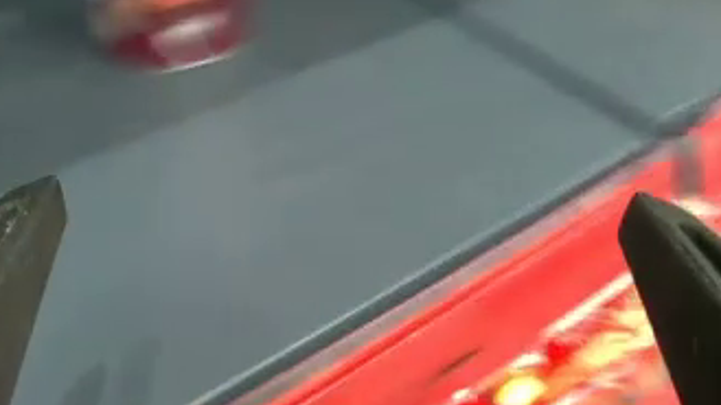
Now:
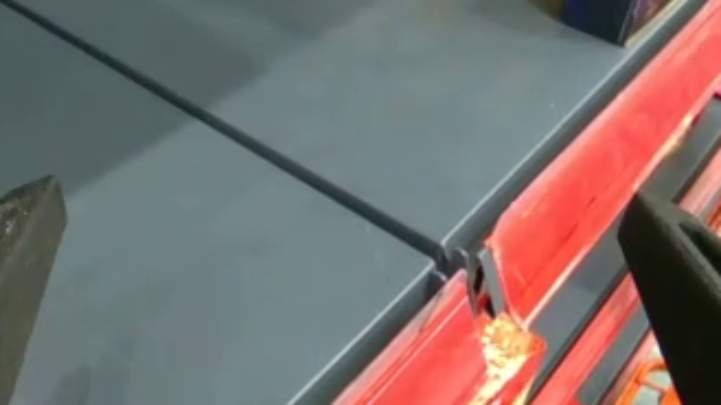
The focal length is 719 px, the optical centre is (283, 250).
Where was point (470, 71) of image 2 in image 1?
[688, 5]
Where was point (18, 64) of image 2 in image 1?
out of view
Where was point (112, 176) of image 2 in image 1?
[376, 46]
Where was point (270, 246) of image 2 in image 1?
[507, 108]
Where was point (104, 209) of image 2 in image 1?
[370, 67]
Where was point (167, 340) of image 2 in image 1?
[423, 158]
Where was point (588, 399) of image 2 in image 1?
out of view
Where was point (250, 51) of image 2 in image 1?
out of view
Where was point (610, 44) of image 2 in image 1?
out of view
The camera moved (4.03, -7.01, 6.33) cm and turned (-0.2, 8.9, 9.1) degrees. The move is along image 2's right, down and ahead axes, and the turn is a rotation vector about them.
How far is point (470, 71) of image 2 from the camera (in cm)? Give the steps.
In image 1: (688, 5)
Lens distortion: small
Corrected for the turn = (688, 5) rotated by (0.2, -8.9, -9.1) degrees = (513, -30)
Shift in y = -30 - 71 = -101 px
Pixels from centre = -30 - 250 = -280 px
Depth = (focal length · move down - pixels from centre · move ahead) / shift = (719 · (-7.01) - (-280) · 6.33) / (-101) = (-5040.19 - (-1772.4)) / (-101) = -3267.79 / (-101) = 32.4 cm
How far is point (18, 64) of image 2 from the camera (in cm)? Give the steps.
In image 1: out of view, so can't triangulate
Depth by eye ≈ 32.2 cm
